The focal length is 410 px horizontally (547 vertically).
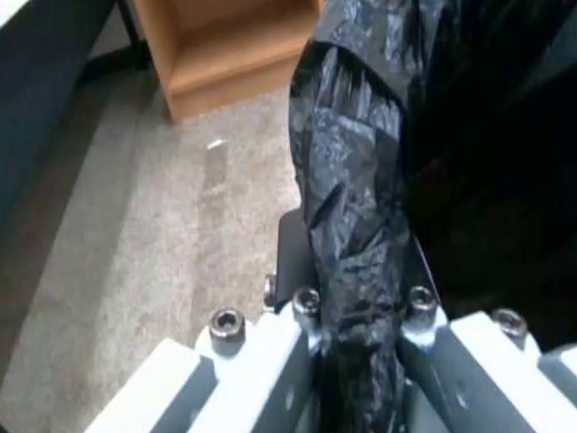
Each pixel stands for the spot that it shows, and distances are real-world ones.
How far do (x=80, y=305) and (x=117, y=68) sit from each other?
30.03 inches

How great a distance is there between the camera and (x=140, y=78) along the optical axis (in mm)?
1205

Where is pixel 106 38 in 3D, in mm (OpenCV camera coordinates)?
(-560, -413, 1260)

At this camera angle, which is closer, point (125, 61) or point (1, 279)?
point (1, 279)

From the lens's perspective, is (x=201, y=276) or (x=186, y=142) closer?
(x=201, y=276)

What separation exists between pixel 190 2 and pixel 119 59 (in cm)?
29.3

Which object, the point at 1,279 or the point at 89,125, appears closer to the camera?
the point at 1,279

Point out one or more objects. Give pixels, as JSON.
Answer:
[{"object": "black bag liner", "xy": [362, 238]}]

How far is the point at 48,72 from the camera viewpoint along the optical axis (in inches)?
26.37

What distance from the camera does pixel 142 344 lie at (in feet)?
2.00

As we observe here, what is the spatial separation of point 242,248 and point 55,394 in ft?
1.02

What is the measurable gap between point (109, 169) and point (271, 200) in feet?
1.37

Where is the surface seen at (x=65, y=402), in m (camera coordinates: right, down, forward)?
(-0.311, 0.195, 0.580)

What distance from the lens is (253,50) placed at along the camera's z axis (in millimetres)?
993

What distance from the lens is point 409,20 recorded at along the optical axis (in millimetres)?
117

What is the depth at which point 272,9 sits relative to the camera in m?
1.11

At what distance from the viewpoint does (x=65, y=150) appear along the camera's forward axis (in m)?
1.02

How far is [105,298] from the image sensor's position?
0.69m
